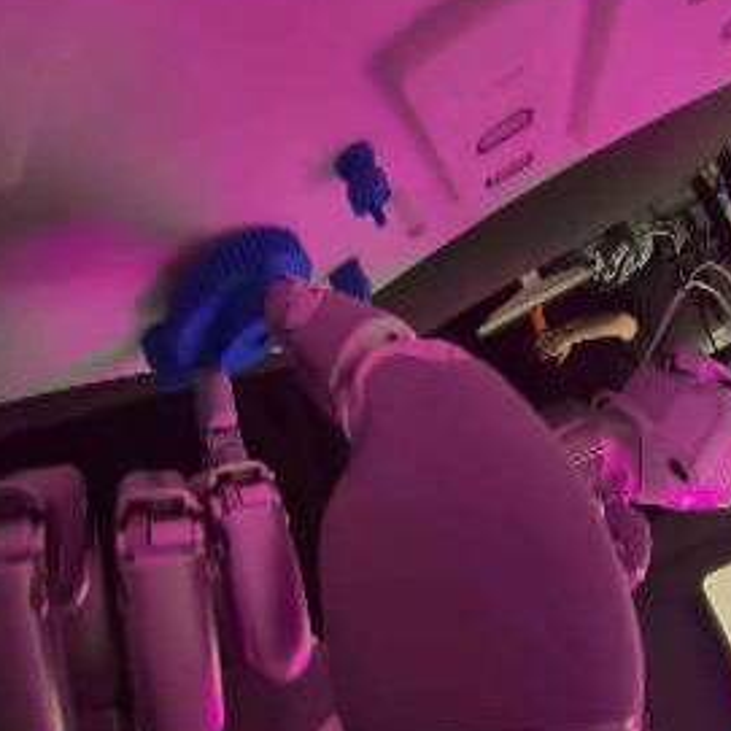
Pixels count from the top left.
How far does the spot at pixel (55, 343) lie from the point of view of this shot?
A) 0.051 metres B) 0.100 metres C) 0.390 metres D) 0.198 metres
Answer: B
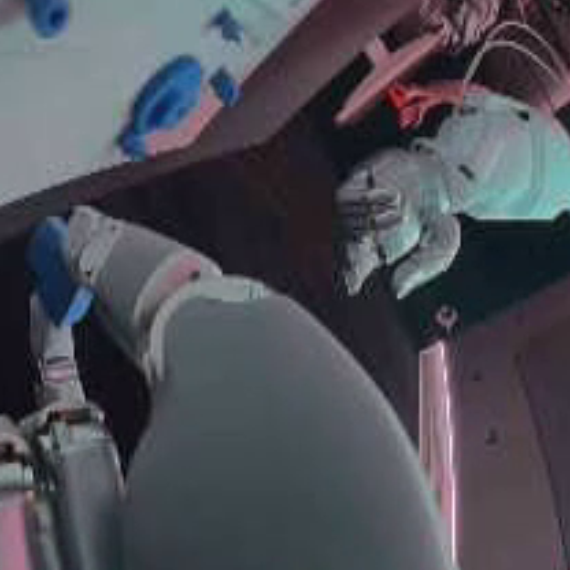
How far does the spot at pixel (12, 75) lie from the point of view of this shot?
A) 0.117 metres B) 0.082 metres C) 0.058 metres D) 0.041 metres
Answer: A
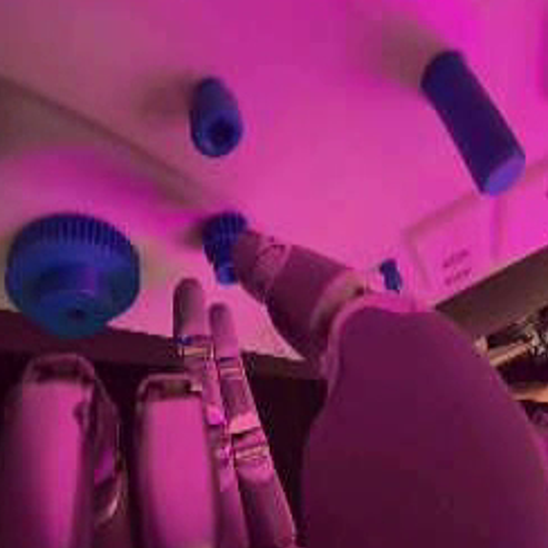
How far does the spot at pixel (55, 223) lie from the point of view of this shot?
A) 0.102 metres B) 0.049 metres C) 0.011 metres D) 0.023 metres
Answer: A
